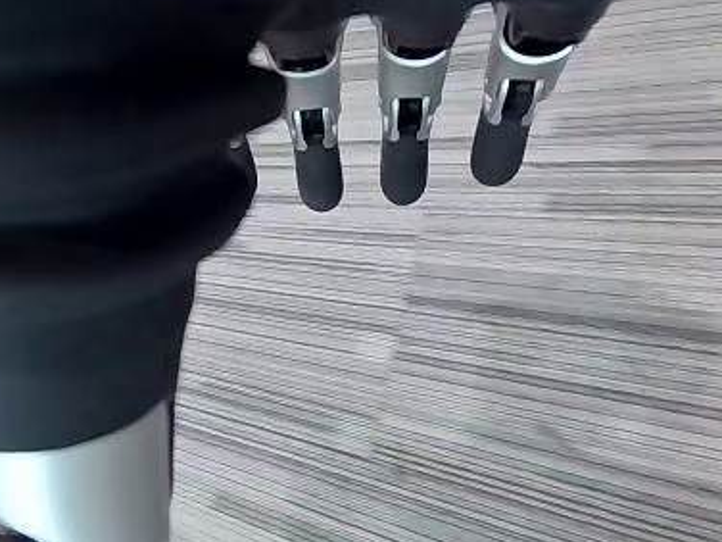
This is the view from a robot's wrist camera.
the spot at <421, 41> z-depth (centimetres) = 14
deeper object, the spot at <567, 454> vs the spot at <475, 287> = spot at <475, 287>
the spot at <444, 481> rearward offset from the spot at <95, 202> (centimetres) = 58
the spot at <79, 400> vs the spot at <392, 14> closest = spot at <79, 400>
